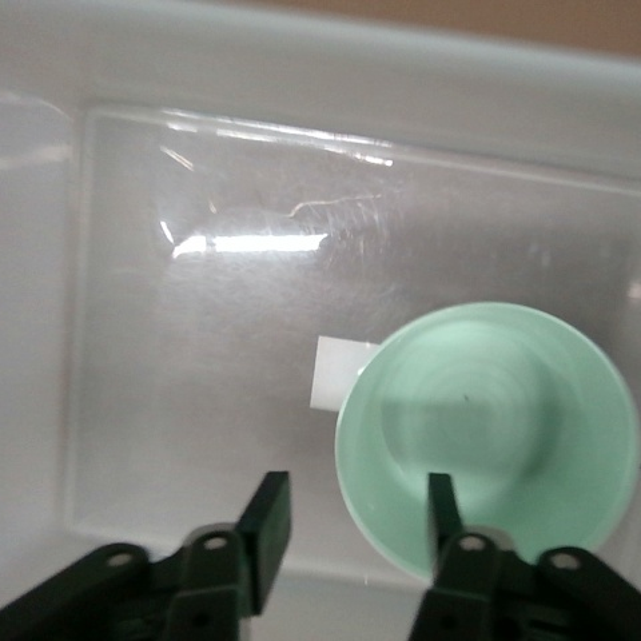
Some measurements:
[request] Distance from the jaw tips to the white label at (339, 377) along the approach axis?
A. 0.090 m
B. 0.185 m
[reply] A. 0.090 m
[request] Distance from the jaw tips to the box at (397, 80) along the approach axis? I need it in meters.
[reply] 0.009 m
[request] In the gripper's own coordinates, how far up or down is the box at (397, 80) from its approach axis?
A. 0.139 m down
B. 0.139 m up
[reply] B. 0.139 m up
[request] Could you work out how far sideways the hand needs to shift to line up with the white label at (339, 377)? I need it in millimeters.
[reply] 14 mm left
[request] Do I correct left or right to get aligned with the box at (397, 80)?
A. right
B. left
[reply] A. right
